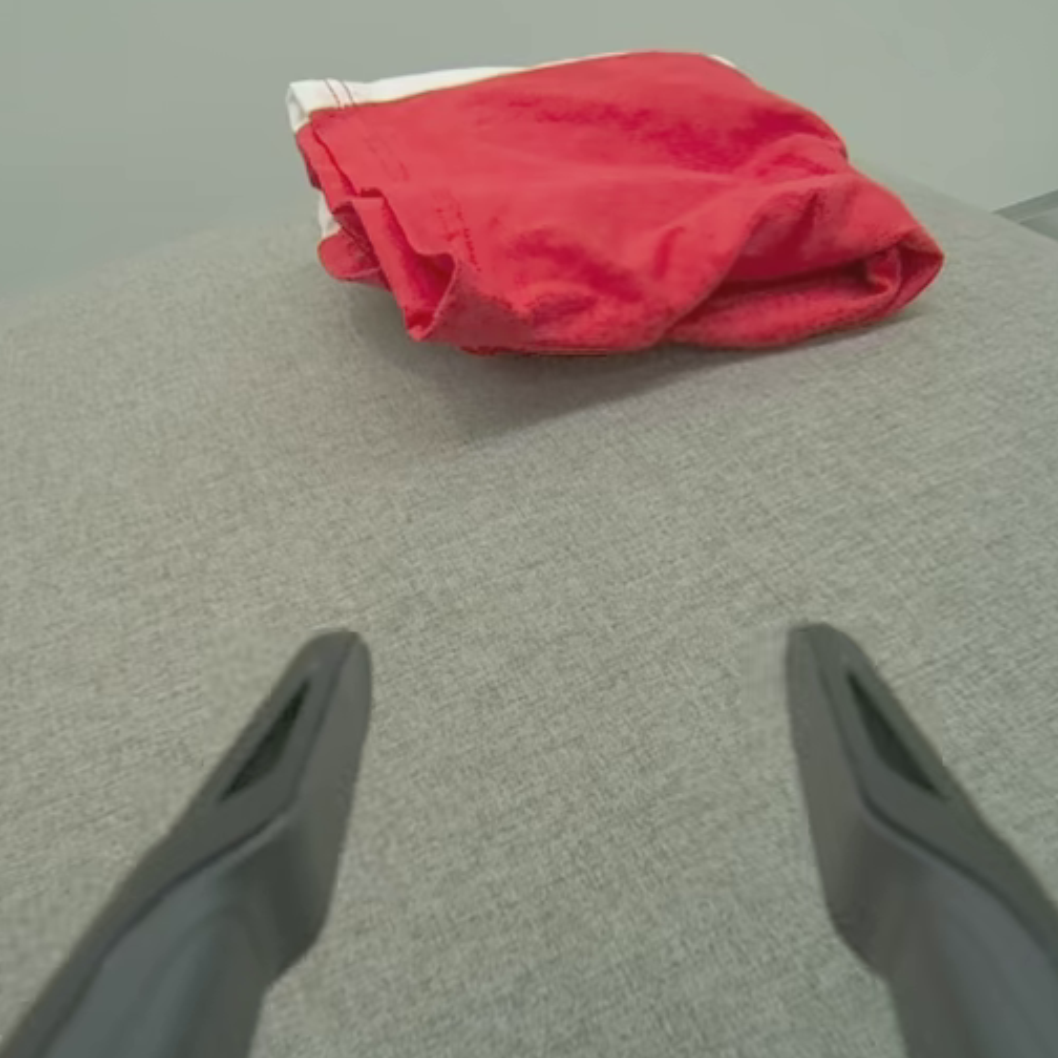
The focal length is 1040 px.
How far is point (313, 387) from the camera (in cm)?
31.0
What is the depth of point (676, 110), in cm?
33.5
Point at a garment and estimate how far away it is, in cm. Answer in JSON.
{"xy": [590, 206], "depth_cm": 28.2}
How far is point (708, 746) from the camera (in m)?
0.200
